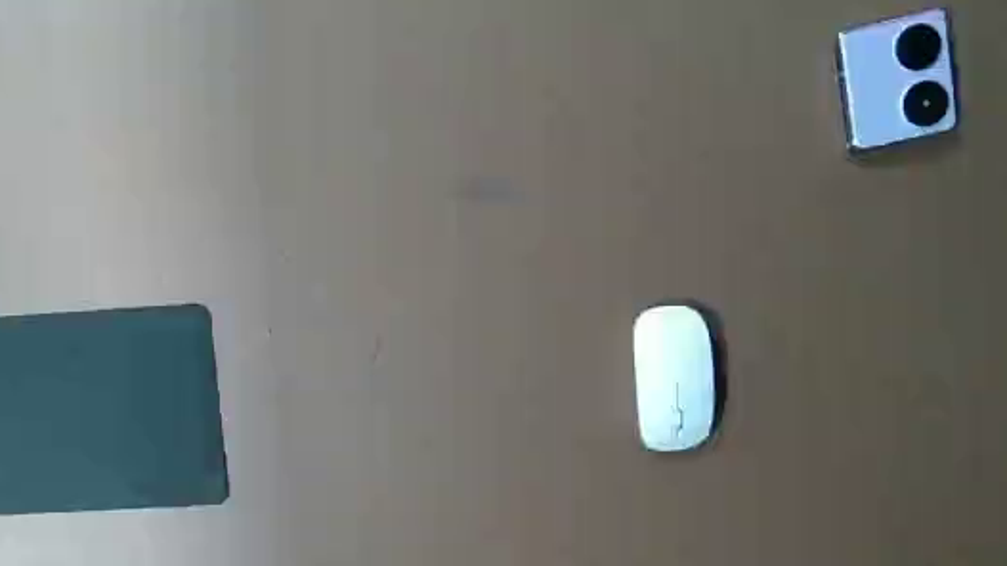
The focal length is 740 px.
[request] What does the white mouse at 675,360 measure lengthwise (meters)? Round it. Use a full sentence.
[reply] The real-world length of the white mouse at 675,360 comes to approximately 0.11 meters.
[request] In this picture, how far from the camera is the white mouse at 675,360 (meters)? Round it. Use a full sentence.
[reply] Looking through the camera, the white mouse at 675,360 is about 0.56 meters away.
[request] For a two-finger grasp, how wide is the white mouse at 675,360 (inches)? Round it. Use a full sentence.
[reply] The white mouse at 675,360 is approximately 2 inches in width.
